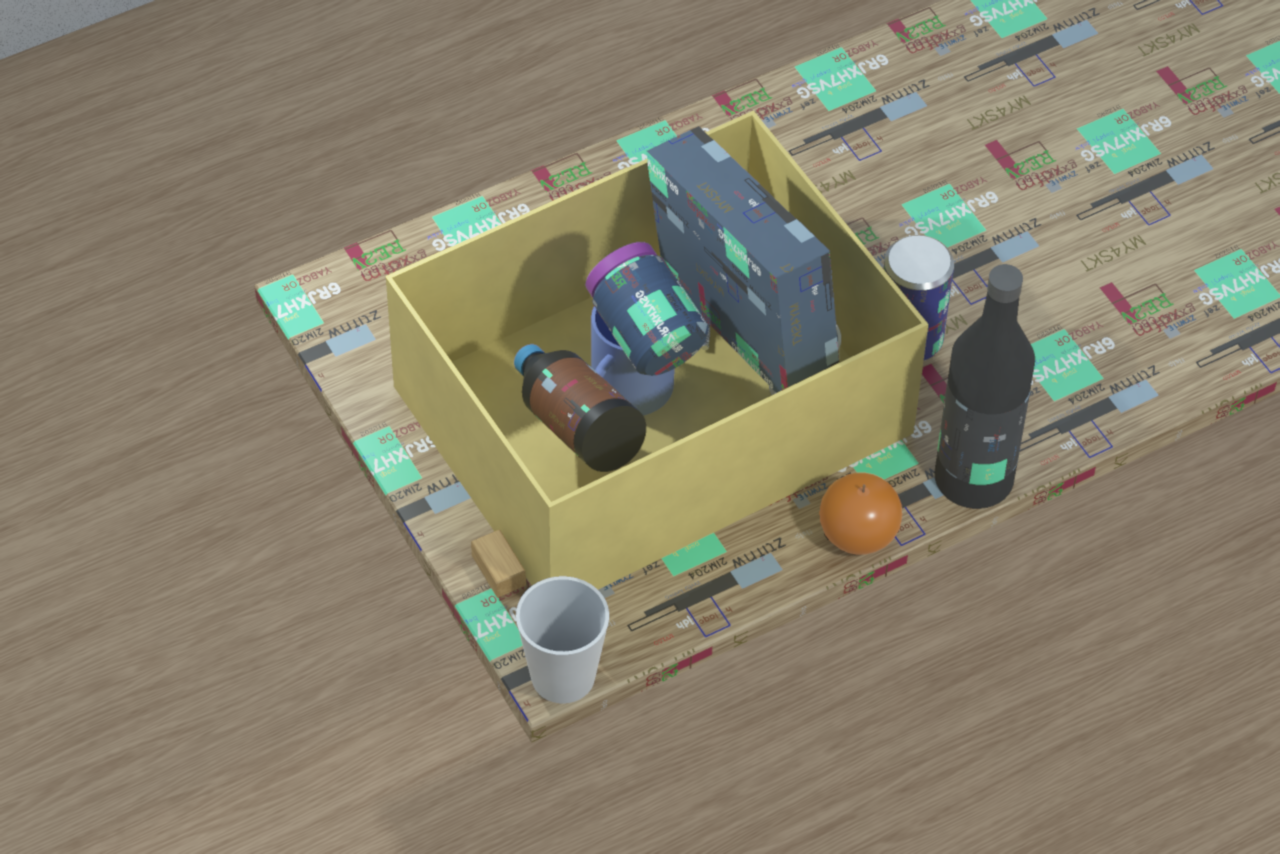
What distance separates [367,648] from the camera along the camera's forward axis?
418.2 cm

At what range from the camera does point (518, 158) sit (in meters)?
4.643

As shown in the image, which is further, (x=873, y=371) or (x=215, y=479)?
(x=215, y=479)

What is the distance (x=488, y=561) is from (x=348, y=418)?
228mm

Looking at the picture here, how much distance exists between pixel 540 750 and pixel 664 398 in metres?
0.920

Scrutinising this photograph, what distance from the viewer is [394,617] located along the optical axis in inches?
165.71

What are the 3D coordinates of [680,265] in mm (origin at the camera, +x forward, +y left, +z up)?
(3270, -38, 153)

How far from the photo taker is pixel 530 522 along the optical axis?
3.096 meters

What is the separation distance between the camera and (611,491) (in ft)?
10.046

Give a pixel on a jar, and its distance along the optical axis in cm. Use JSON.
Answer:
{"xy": [646, 309], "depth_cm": 314.2}

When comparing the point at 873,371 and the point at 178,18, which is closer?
the point at 873,371

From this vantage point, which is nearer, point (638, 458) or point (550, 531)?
point (550, 531)

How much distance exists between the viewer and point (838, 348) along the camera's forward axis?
3247 mm

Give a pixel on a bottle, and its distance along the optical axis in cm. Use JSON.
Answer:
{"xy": [986, 400], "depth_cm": 310.0}

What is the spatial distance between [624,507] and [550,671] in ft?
0.539

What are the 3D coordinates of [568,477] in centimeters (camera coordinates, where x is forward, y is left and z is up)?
(324.8, 6.7, -4.8)

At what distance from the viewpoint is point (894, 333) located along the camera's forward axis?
3.216 meters

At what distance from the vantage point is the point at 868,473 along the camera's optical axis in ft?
10.460

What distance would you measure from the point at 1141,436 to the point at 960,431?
0.756 ft
